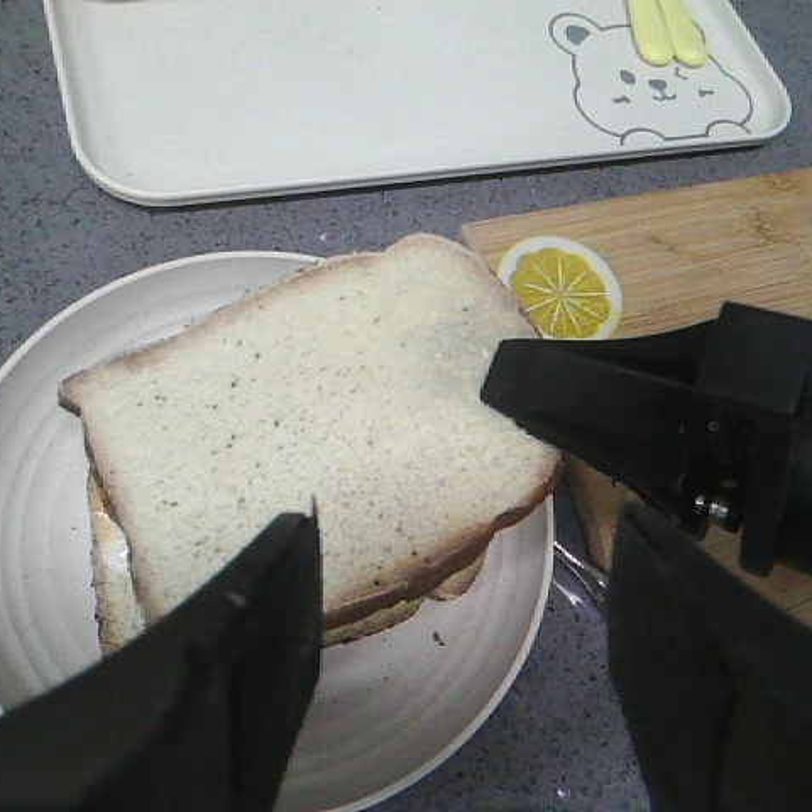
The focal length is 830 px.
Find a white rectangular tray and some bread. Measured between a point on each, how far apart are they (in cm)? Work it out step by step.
White rectangular tray: pixel (200, 100), depth ≈ 38.4 cm
Bread: pixel (329, 389), depth ≈ 24.3 cm
Difference in the image plane ≈ 15.3 cm
Depth difference = 38.4 - 24.3 = 14.1 cm
Distance = √(difference in the image plane² + depth difference²) = √(15.3² + 14.1²) = 20.8 cm
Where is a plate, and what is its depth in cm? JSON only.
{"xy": [403, 694], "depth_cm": 28.0}
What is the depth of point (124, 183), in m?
0.35
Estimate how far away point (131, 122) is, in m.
0.37
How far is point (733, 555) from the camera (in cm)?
32.2
